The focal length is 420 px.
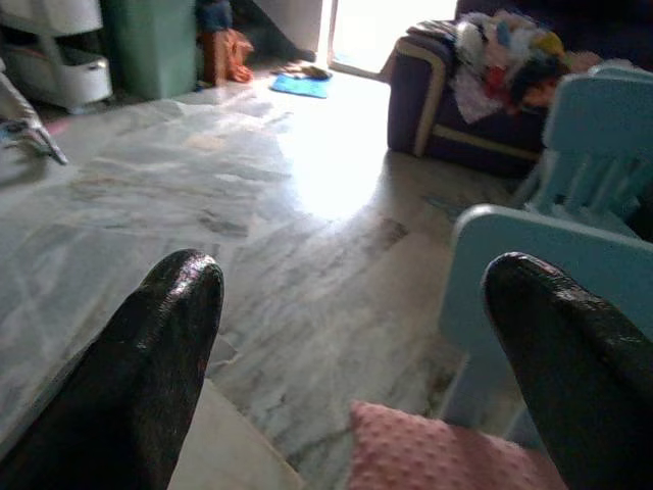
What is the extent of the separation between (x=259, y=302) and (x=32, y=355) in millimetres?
560

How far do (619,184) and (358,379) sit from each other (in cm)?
93.7

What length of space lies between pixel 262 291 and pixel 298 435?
445mm

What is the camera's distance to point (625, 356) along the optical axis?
0.208ft

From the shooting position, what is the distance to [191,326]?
0.081 meters

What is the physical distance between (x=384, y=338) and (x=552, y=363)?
3.643 ft

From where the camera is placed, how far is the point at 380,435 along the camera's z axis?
0.558 metres

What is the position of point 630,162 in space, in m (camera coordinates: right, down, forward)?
(0.844, -0.235, 1.174)

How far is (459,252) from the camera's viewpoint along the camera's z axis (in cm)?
48.5

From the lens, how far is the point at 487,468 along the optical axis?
526mm

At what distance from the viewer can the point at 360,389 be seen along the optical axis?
3.368ft

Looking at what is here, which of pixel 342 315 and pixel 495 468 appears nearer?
pixel 495 468

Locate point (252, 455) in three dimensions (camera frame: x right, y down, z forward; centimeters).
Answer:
(-16.9, 44.6, 87.9)

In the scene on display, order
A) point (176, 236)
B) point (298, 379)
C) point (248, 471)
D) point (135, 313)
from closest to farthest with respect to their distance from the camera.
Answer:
point (135, 313), point (248, 471), point (298, 379), point (176, 236)

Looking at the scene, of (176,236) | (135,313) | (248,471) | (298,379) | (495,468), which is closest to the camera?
(135,313)

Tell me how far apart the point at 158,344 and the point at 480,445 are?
23.28 inches

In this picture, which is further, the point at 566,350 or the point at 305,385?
the point at 305,385

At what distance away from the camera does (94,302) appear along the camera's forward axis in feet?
3.699

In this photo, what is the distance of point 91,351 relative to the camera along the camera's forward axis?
0.064 meters

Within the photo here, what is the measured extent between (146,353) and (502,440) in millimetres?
625

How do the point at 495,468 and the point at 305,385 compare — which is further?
the point at 305,385

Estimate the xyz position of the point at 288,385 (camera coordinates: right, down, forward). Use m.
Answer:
(-0.107, 0.340, 1.010)

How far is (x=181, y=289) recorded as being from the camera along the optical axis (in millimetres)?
81
